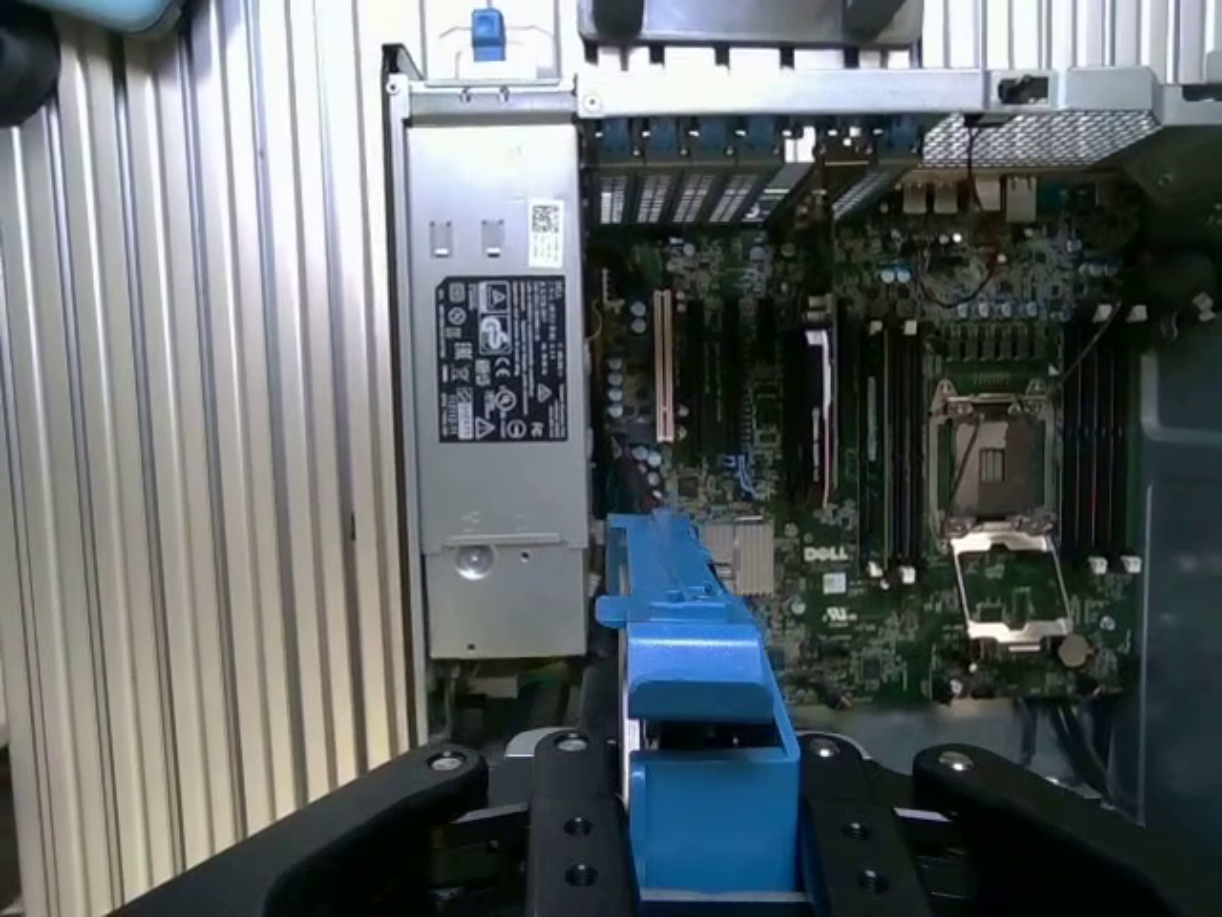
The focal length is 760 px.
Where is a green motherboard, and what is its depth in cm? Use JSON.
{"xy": [884, 405], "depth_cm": 44.1}
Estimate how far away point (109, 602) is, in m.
0.473
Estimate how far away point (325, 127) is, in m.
0.454
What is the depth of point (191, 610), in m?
0.476
